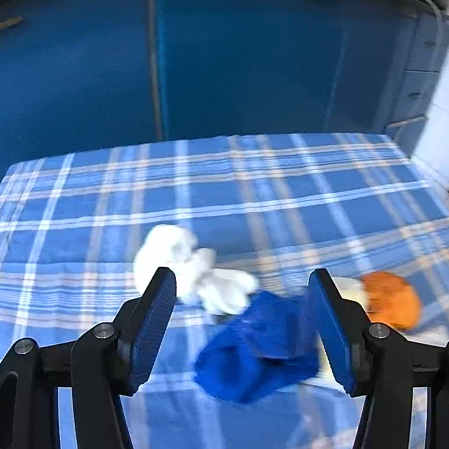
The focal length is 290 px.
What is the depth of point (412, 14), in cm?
67.3
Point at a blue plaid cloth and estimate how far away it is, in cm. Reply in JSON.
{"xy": [281, 206], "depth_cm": 28.8}
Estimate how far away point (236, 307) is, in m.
0.180
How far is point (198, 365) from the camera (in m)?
0.148
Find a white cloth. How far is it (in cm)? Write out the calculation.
Pixel: (223, 292)
Edge pixels: (137, 253), (257, 288)
Apparent span = sqrt((257 - 137)**2 + (288 - 253)**2) = 125 px
Physical span ~ 8.8 cm
Distance from the camera = focal length * physical span / apparent span = 290 * 8.8 / 125 = 20.4 cm
